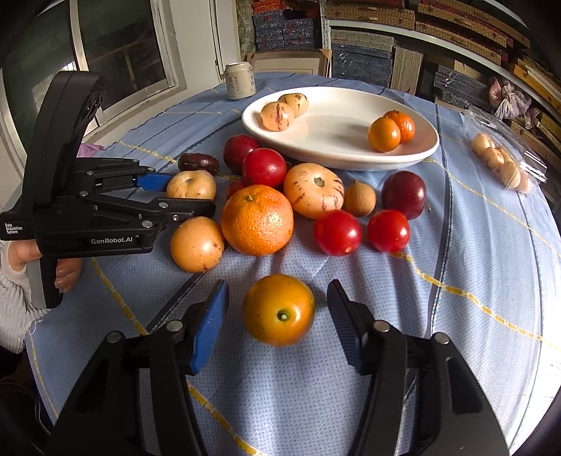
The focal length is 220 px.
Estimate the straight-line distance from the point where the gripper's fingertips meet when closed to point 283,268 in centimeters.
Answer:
1.6

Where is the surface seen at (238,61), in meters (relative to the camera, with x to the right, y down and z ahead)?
(-0.293, -1.299, 1.260)

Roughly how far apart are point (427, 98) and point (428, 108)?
2.953ft

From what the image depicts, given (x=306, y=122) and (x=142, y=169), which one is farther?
(x=306, y=122)

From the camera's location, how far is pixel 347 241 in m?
0.13

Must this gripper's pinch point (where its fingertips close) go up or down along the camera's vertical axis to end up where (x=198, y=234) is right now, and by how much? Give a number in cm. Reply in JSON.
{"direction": "up", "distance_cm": 3.5}

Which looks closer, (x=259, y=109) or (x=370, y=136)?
(x=370, y=136)

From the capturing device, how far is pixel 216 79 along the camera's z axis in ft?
4.05

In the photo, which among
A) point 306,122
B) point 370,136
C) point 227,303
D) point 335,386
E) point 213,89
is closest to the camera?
point 335,386

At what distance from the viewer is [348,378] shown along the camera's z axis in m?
0.09

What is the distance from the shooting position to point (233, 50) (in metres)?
1.16

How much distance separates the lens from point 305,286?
10.3 centimetres

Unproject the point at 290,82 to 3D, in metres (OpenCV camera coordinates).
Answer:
(0.038, -0.417, 0.502)

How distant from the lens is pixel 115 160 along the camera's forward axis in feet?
0.50

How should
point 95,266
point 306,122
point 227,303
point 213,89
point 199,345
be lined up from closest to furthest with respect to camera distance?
point 199,345, point 227,303, point 95,266, point 306,122, point 213,89

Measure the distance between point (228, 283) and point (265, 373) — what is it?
6.3 centimetres

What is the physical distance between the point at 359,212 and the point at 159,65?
157.8 centimetres

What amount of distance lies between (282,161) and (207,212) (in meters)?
0.07

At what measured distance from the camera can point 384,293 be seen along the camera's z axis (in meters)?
0.12

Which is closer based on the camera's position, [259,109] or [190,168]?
[190,168]

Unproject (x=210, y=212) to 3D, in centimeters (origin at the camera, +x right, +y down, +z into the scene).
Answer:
(-5.3, -1.5, 16.5)

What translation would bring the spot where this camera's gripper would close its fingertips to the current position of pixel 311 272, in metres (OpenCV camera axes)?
(0.021, -0.010, 0.007)

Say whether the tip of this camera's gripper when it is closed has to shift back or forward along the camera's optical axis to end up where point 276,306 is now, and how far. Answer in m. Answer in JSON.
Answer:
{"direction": "back", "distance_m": 0.039}

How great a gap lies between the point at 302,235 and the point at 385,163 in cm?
9.6

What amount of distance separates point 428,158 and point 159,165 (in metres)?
0.35

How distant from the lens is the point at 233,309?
124 mm

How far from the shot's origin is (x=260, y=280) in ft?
0.34
